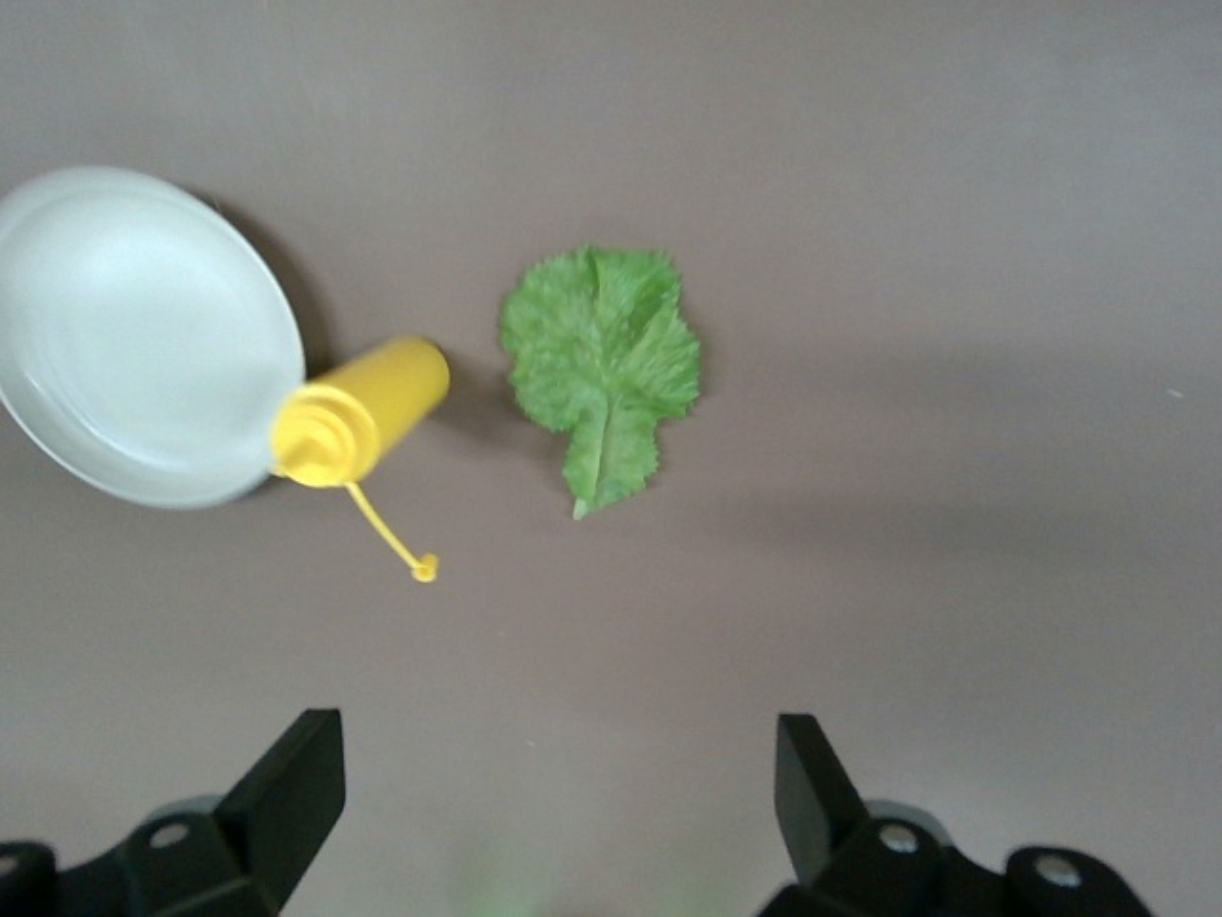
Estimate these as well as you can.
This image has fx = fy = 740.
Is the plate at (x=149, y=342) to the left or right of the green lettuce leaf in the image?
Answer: left
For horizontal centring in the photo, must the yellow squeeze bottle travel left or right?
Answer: right
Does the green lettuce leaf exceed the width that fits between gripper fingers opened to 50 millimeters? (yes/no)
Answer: Yes
